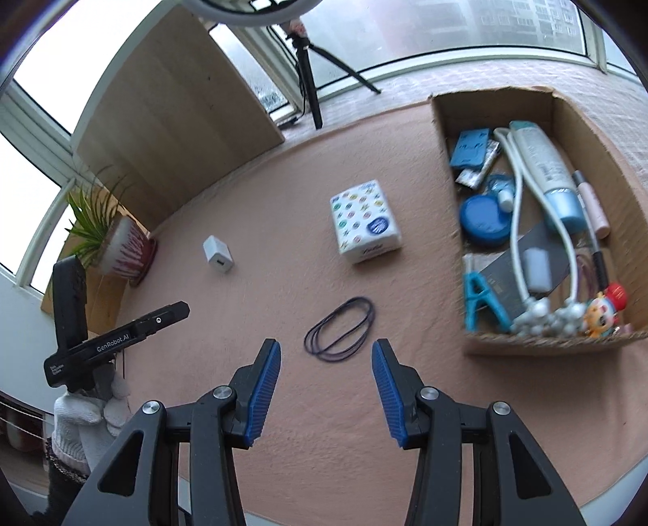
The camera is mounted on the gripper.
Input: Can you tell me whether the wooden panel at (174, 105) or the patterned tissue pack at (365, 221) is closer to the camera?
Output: the patterned tissue pack
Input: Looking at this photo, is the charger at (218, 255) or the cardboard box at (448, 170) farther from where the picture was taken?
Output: the charger
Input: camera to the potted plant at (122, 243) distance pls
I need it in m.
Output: about 0.420m
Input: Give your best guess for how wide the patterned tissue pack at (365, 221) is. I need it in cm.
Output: about 5.5cm
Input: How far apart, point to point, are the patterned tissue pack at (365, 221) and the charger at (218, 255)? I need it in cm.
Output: about 20.0cm
